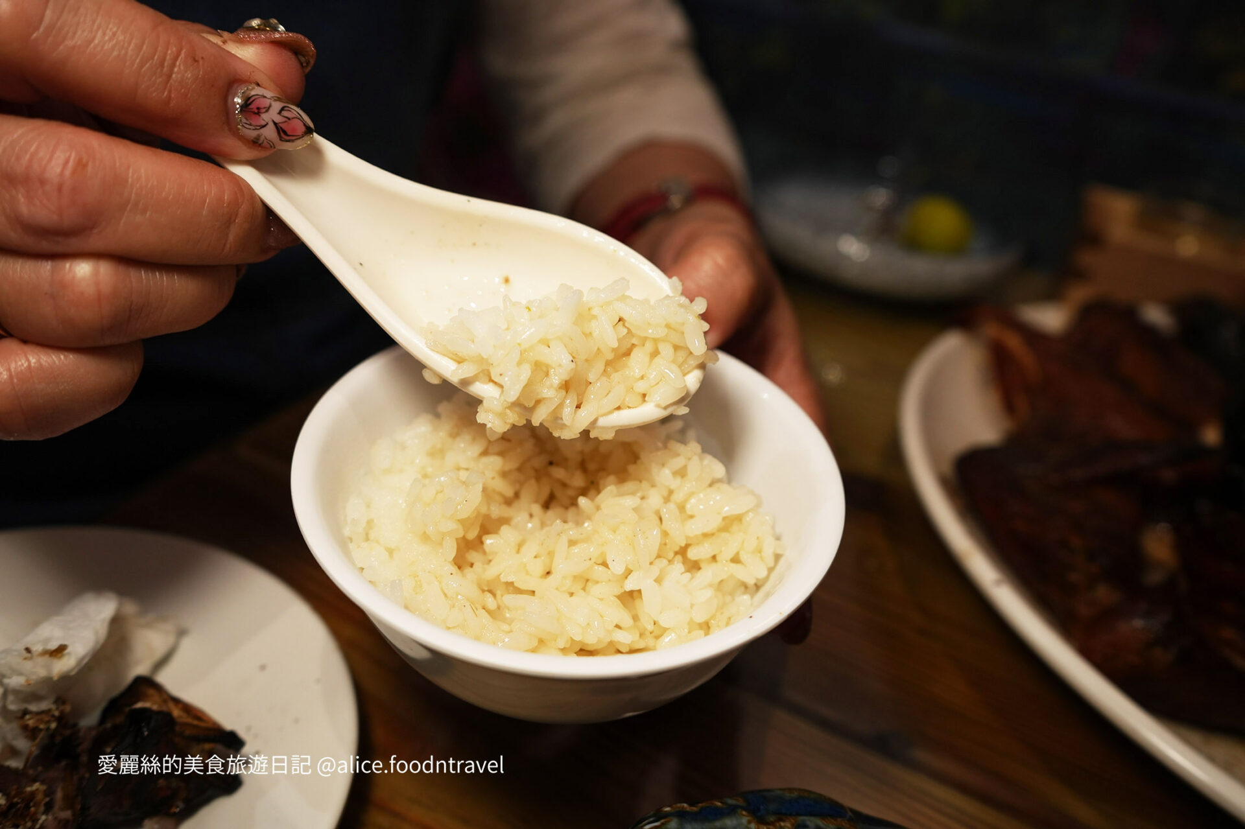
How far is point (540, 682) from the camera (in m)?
0.297
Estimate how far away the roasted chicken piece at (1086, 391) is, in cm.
47.3
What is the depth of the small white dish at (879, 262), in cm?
53.0
